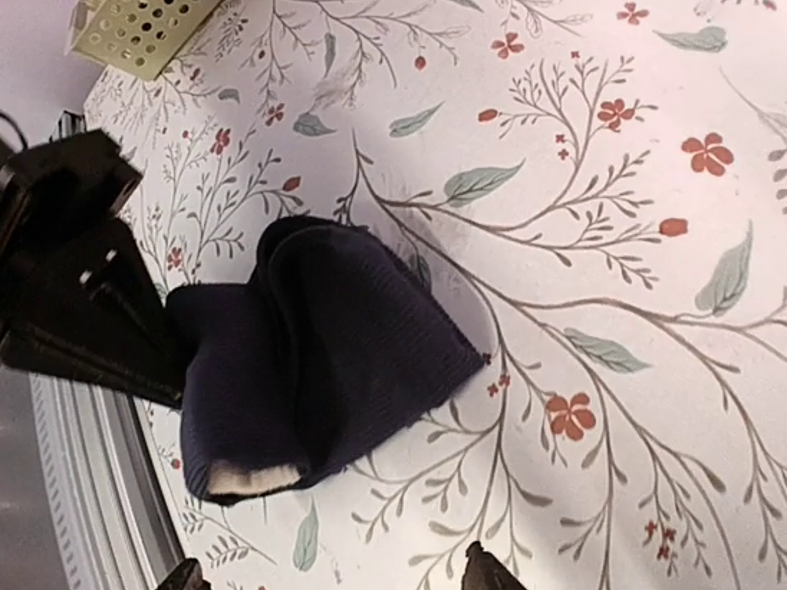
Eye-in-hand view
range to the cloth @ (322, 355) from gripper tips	10 cm.
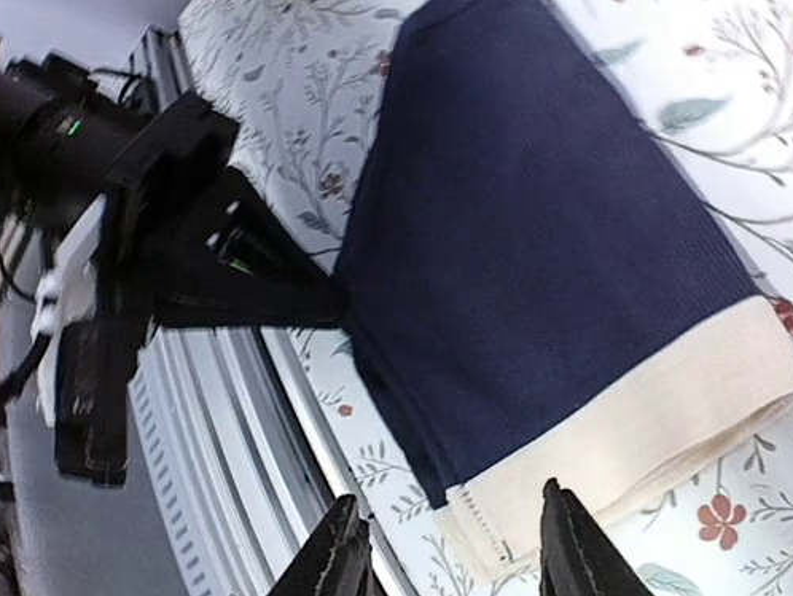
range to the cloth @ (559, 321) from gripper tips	12 cm.
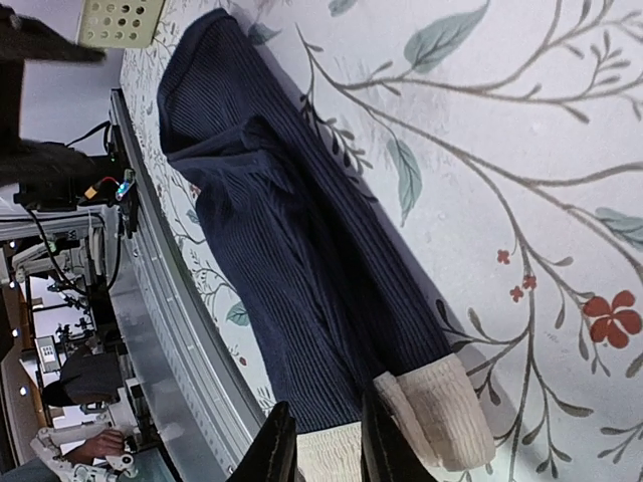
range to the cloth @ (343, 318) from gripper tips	3 cm.
